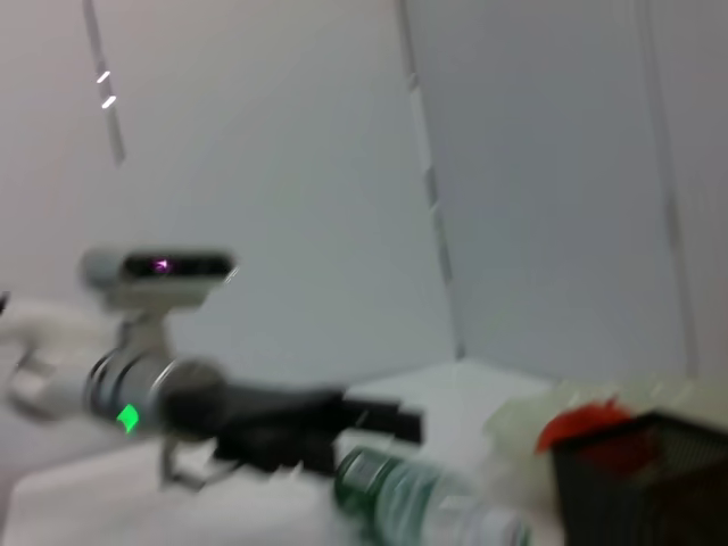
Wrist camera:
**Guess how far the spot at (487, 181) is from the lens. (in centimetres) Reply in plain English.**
In this image, the depth of the spot at (487, 181) is roughly 86.1cm.

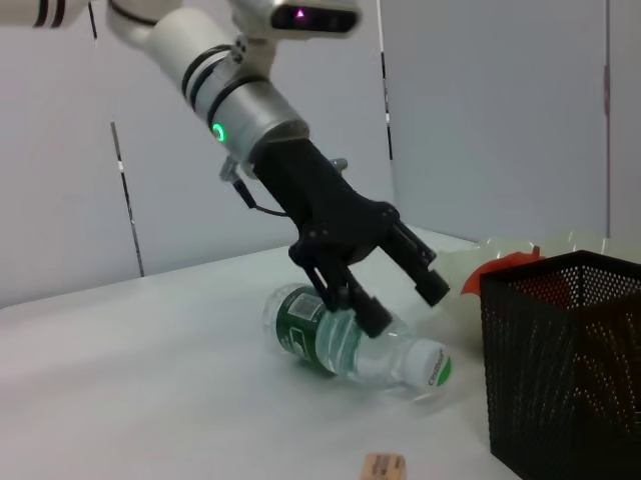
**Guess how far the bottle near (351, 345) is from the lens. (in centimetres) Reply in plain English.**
In this image, the depth of the bottle near (351, 345) is roughly 43.9cm.

